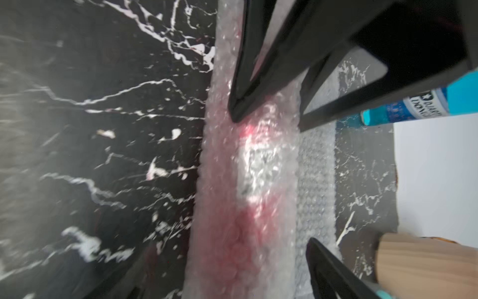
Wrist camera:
tool tip to the bubble wrap sheet at (x=241, y=172), distance please 39 mm
